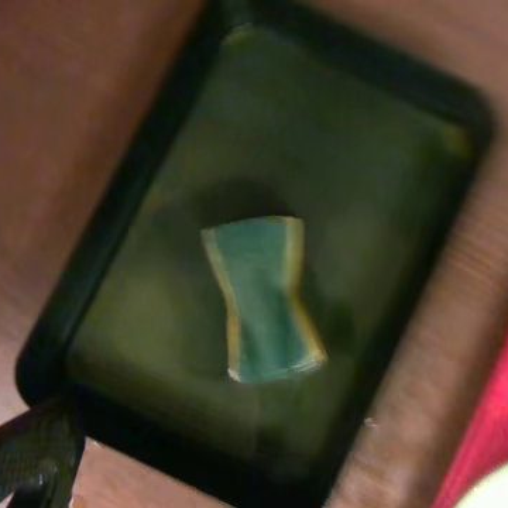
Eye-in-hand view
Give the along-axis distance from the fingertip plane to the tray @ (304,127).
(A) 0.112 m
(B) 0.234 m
(B) 0.234 m
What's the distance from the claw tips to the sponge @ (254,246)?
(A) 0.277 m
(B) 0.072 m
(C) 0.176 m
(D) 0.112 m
(C) 0.176 m
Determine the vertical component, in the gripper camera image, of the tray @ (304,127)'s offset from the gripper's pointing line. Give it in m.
Up: 0.016 m
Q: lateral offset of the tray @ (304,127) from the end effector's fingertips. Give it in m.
Left: 0.004 m
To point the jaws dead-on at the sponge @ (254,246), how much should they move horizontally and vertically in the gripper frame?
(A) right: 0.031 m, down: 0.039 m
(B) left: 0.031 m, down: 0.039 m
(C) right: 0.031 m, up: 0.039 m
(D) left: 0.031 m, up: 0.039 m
(B) left: 0.031 m, down: 0.039 m
